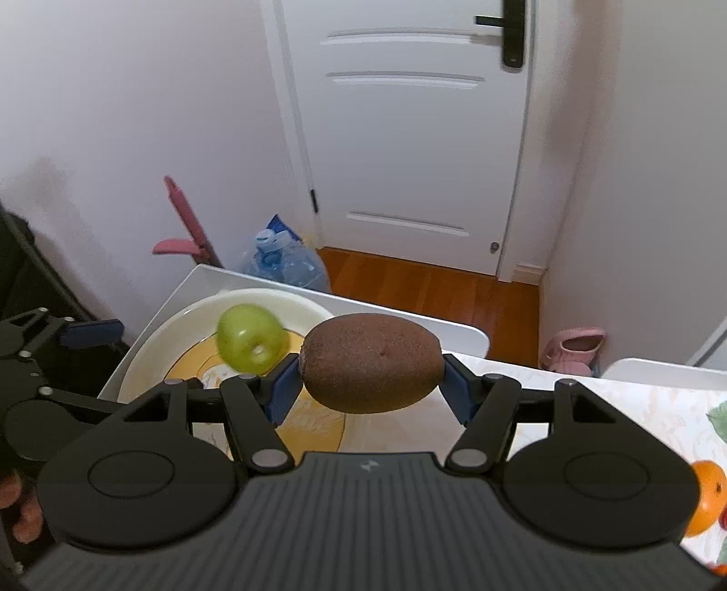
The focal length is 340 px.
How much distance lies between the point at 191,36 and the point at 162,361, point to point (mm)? approximately 834 mm
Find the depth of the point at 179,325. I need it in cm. approximately 25.9 cm
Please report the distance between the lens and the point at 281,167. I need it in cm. approximately 117.2 cm
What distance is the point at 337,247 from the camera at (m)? approximately 1.494 m
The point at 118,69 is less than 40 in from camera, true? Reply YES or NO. YES
